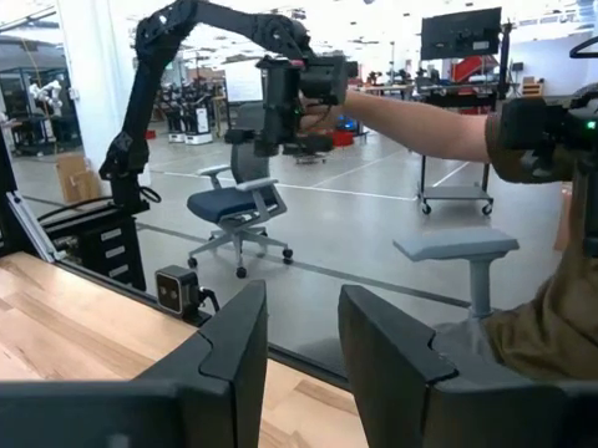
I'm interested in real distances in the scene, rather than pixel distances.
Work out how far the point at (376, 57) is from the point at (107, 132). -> My estimate is 9.4 ft.
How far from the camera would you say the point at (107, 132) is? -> Roughly 11.5 ft.
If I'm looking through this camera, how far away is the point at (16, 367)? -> It's about 1.3 ft away.
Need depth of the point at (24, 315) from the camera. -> Roughly 1.6 ft.
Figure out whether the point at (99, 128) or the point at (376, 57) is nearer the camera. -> I'd say the point at (99, 128).
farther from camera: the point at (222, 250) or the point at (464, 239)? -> It would be the point at (222, 250).
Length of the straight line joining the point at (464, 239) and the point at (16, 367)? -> I'd say 2.0 ft.
